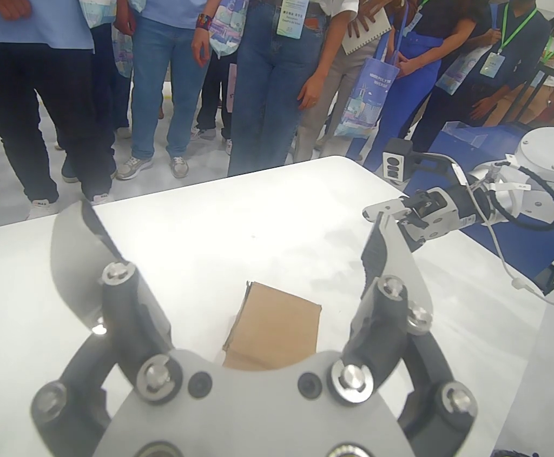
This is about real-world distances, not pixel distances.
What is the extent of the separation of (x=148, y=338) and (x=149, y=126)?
161.6cm

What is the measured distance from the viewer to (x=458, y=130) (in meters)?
0.763

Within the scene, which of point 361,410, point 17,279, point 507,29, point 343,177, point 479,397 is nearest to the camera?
point 361,410

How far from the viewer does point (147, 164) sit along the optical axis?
160.4 cm

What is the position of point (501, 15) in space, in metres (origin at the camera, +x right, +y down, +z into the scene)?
(1.317, -1.222, 1.348)

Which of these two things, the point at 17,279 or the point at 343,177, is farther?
the point at 343,177

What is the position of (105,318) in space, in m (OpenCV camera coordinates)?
(-0.048, 0.025, 0.070)

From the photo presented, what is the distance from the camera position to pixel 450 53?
1485 mm

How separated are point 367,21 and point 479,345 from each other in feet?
3.886

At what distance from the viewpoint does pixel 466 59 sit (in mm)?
1483

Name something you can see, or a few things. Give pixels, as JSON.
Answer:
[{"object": "carton", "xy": [271, 327]}]

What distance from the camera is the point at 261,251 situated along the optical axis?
45.3 cm

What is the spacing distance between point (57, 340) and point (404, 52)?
1897mm

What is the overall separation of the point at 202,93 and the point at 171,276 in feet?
6.243

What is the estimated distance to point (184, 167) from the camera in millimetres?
1623

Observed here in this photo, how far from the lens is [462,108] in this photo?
169.1 cm

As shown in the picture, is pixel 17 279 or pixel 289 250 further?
pixel 289 250

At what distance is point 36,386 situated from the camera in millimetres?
244
